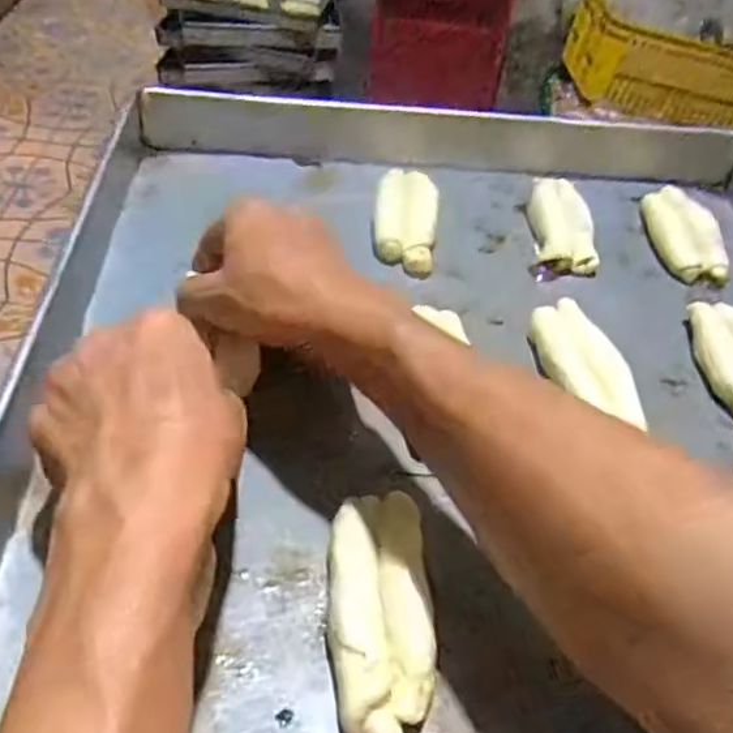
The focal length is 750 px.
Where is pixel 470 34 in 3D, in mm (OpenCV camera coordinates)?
(335, -1072, 2419)

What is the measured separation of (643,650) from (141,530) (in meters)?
0.146

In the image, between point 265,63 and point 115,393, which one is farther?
point 265,63

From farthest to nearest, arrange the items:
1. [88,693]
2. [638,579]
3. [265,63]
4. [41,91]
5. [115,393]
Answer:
[41,91]
[265,63]
[115,393]
[638,579]
[88,693]

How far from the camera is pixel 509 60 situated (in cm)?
241.5

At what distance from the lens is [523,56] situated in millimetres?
2405

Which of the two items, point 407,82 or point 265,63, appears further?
point 407,82

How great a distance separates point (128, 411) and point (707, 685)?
0.193m

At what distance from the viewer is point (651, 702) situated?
20.9cm

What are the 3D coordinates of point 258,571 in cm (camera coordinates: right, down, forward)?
(-4.6, 8.8, 31.9)

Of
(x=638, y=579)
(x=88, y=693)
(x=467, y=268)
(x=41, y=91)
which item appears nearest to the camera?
(x=88, y=693)

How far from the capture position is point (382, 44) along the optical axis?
2.437m

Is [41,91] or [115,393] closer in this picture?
[115,393]

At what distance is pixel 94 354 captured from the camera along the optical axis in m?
0.283

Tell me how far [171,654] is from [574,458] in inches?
5.17

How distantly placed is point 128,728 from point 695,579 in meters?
0.149

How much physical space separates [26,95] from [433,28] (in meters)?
1.324

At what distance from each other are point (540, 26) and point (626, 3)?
0.257 m

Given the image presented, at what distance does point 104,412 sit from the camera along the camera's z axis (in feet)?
0.848

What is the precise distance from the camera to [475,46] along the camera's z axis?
243.3cm

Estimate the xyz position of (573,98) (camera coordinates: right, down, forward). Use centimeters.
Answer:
(60.8, -78.9, 220.9)

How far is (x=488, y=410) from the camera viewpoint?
25.4 cm

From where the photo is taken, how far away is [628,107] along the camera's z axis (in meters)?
2.058
